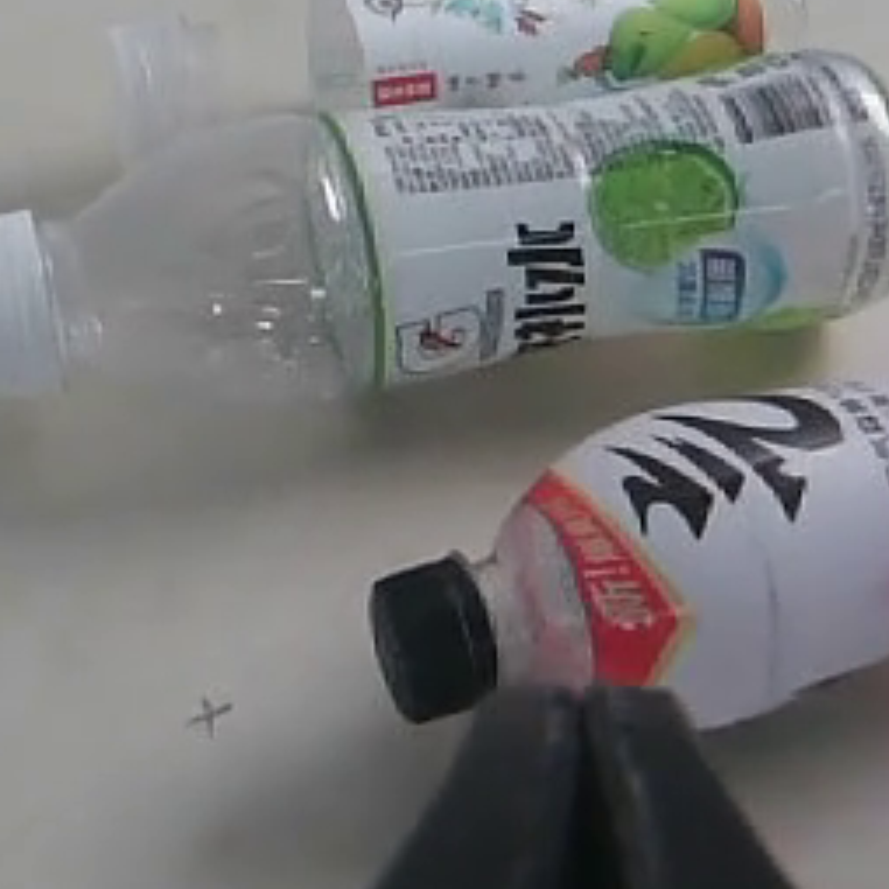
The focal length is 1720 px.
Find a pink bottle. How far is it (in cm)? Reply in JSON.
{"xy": [729, 554], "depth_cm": 33.6}
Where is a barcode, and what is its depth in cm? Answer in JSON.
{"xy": [775, 103], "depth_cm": 41.4}
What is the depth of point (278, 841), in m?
0.353
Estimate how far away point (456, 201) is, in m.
0.386
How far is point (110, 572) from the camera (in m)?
0.387
